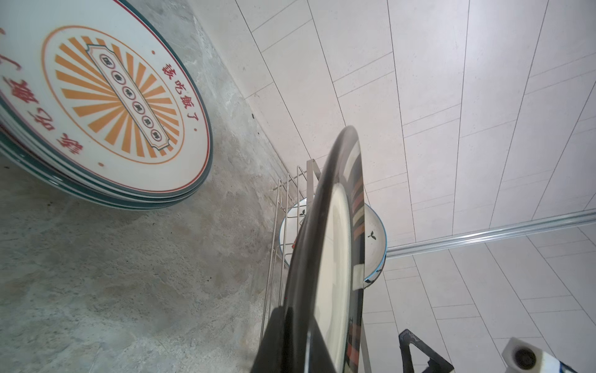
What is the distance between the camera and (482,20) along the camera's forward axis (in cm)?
39.8

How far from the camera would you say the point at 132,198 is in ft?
0.534

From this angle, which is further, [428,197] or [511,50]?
[428,197]

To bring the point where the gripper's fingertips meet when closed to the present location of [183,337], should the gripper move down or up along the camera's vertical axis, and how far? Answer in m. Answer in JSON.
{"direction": "down", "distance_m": 0.079}

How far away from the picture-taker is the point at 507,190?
26.36 inches

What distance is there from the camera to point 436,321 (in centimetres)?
73.5

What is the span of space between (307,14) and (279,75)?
120mm

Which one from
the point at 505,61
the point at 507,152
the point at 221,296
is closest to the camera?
the point at 221,296

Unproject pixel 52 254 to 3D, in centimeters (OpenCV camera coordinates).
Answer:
(-16.1, 3.5, 14.2)

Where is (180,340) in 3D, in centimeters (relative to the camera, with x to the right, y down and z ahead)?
(-10.6, 13.0, 20.5)

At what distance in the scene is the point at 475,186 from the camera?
66.9cm

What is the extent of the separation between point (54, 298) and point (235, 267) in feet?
0.616

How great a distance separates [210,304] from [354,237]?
0.184 m

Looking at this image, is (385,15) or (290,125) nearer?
(385,15)

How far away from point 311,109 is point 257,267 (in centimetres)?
38.8

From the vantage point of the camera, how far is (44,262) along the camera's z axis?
0.450ft

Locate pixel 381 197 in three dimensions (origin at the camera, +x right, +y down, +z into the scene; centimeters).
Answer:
(33.1, -0.4, 73.4)

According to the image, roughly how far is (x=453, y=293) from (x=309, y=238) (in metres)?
0.950

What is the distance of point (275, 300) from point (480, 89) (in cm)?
62.5

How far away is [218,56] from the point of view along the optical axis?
16.53 inches

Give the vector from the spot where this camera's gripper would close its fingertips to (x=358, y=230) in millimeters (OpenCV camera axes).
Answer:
(78, -18, 134)

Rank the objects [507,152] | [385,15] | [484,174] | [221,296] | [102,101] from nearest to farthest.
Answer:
[102,101] < [221,296] < [385,15] < [507,152] < [484,174]

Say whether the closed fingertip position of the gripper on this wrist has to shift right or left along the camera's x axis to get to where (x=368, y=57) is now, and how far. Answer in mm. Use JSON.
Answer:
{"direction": "right", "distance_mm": 176}

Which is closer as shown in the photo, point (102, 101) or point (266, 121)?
point (102, 101)

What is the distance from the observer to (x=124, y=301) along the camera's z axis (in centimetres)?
17.2

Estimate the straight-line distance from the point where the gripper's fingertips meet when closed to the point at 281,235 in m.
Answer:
0.326

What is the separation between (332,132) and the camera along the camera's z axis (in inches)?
22.66
